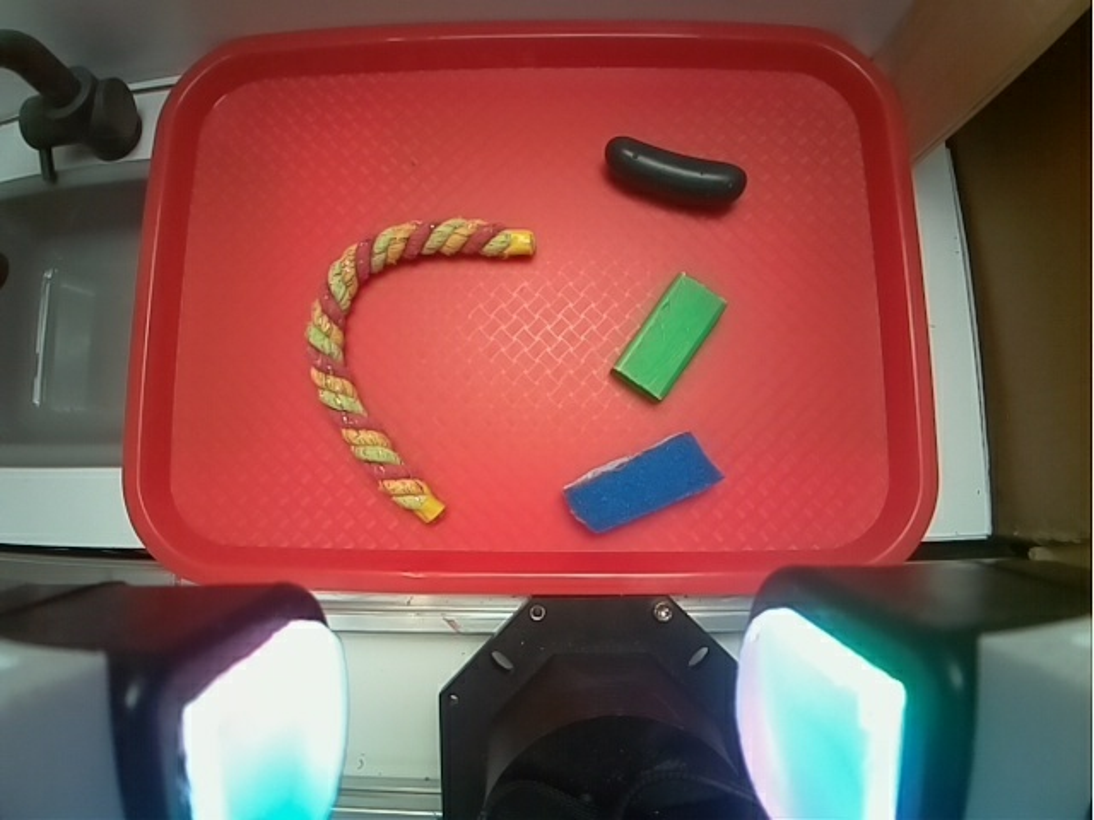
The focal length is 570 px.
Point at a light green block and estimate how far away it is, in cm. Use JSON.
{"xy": [669, 337], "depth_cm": 28.0}
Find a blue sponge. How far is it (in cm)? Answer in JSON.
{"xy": [645, 482], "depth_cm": 27.3}
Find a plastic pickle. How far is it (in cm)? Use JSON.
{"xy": [677, 175], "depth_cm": 28.7}
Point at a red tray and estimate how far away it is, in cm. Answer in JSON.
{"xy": [513, 38], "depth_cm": 30.0}
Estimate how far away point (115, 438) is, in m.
0.296
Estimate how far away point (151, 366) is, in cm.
28.6
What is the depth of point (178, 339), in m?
0.298
